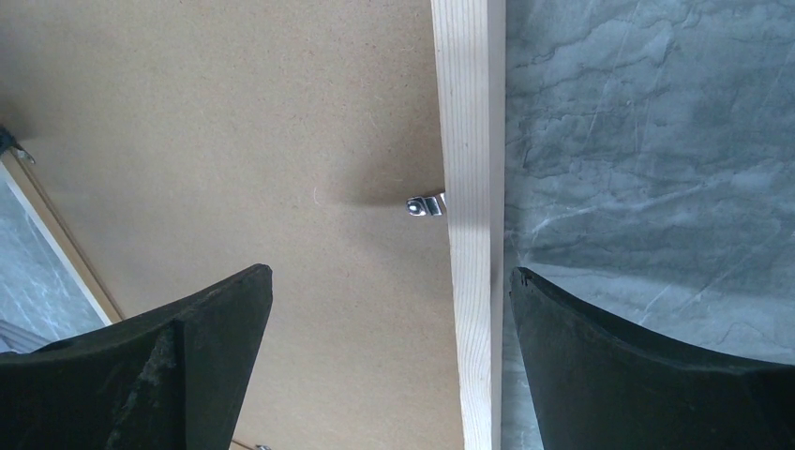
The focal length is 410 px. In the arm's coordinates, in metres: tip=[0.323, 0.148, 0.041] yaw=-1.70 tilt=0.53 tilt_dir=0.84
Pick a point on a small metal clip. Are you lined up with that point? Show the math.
Small metal clip: at (428, 205)
Going straight down, the gripper lands at: (419, 236)
Gap right in the picture ≈ 0.004 m
Gap up in the picture ≈ 0.017 m
Picture right, in the arm's axes = (cos(yaw), sin(yaw)) = (cos(-1.70), sin(-1.70)) = (-0.129, -0.992)
Picture up, in the arm's axes = (-sin(yaw), cos(yaw)) = (0.992, -0.129)
Move = gap right × picture right + gap up × picture up = 0.004 × (-0.129, -0.992) + 0.017 × (0.992, -0.129) = (0.016, -0.006) m
New position = tip + move = (0.323, 0.148) + (0.016, -0.006) = (0.339, 0.142) m
Distance to move = √(0.016² + (-0.006)²) = 0.017 m
Lined up (within 0.02 m)? 0.017 < 0.02, so yes
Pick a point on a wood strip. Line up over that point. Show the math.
Wood strip: at (468, 19)
Going straight down, the gripper lands at: (419, 236)
Gap right in the picture ≈ 0.017 m
Gap up in the picture ≈ 0.084 m
Picture right, in the arm's axes = (cos(yaw), sin(yaw)) = (cos(-1.70), sin(-1.70)) = (-0.129, -0.992)
Picture up, in the arm's axes = (-sin(yaw), cos(yaw)) = (0.992, -0.129)
Move = gap right × picture right + gap up × picture up = 0.017 × (-0.129, -0.992) + 0.084 × (0.992, -0.129) = (0.081, -0.028) m
New position = tip + move = (0.323, 0.148) + (0.081, -0.028) = (0.404, 0.120) m
Distance to move = √(0.081² + (-0.028)²) = 0.086 m
Lined up before moving (within 0.02 m)? 0.086 ≥ 0.02, so no
